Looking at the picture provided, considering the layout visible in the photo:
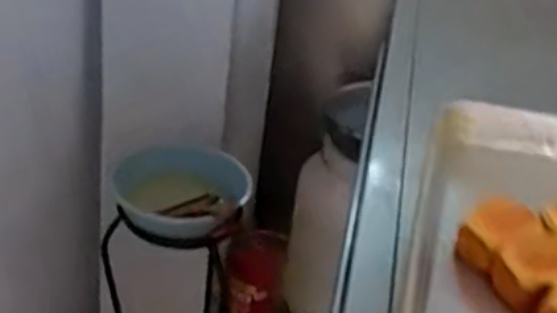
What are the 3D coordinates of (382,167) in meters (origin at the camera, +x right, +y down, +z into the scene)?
(0.132, 0.014, 0.994)

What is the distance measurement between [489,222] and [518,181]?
0.583 ft

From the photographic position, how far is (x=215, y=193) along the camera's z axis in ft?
4.237

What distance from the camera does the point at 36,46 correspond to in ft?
5.203

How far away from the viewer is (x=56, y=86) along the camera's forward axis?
5.424 ft

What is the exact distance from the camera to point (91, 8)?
60.15 inches

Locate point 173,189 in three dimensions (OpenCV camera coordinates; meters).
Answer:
(-0.189, 0.058, 1.295)

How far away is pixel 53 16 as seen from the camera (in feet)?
5.034

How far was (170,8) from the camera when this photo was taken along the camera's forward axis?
4.832ft

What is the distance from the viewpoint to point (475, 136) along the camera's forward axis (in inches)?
30.13

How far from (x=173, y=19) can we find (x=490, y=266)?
1018 mm

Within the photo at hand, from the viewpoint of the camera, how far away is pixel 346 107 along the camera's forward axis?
73.51 inches

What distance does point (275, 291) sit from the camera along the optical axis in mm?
1792

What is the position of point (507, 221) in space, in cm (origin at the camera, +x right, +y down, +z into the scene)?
(18.0, 5.2, 61.6)
